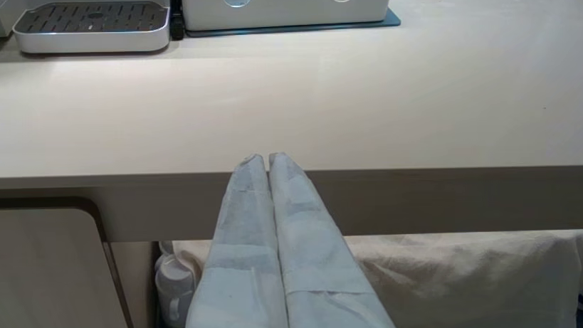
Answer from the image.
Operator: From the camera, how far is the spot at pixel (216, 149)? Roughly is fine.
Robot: 0.44 metres.
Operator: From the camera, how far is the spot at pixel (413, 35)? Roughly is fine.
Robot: 0.66 metres.
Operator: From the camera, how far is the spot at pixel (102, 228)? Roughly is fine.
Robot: 0.44 metres.
